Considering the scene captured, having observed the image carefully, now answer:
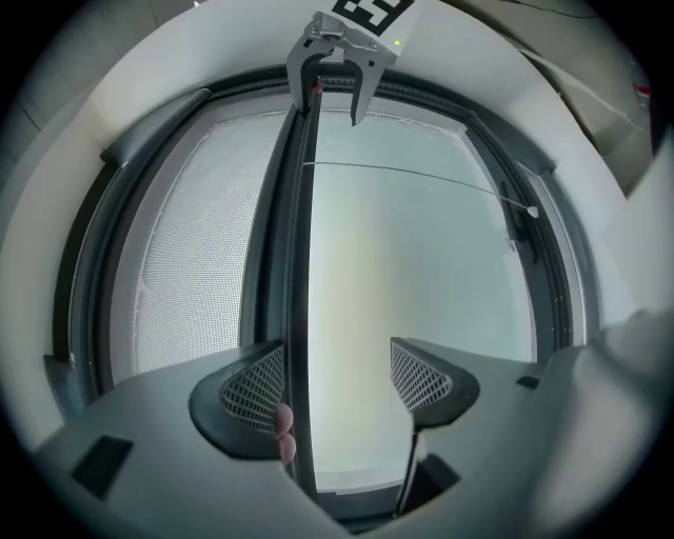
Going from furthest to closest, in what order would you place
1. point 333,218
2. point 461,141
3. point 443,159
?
1. point 461,141
2. point 443,159
3. point 333,218

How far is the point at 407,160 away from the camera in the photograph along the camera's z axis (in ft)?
0.861

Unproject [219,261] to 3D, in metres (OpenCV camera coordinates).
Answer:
(-0.162, -0.008, 0.190)

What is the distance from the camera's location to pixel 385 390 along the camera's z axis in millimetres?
154

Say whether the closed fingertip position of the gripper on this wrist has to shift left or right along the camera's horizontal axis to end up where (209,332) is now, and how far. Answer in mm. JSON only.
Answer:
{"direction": "left", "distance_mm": 171}

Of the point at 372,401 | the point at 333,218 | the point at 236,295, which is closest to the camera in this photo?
the point at 372,401

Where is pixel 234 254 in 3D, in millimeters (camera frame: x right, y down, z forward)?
(-140, -18, 194)

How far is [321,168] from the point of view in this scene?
243 mm

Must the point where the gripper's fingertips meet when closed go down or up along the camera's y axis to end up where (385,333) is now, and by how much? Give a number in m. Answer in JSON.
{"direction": "down", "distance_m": 0.024}

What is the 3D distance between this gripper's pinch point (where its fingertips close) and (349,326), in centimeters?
6.7

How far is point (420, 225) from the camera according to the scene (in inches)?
8.58

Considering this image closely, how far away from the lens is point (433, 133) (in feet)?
1.034

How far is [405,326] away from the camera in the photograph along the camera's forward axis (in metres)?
0.177

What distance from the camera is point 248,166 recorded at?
0.242m

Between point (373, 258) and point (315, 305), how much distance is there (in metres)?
0.093

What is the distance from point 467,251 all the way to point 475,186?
18.3cm

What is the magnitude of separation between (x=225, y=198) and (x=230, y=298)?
0.550ft

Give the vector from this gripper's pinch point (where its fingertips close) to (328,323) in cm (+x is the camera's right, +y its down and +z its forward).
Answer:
(-1.9, 1.1, 6.5)

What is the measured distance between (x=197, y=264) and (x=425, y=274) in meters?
0.321

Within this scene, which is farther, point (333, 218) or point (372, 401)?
point (333, 218)

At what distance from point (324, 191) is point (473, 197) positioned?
0.965ft

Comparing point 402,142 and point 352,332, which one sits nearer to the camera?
point 352,332

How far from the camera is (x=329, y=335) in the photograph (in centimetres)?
17.1

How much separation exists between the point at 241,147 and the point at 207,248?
237 millimetres

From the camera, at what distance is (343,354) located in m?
0.166

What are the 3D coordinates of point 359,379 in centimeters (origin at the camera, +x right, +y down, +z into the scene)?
(2.5, 12.7, 15.7)

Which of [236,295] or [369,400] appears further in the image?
[236,295]
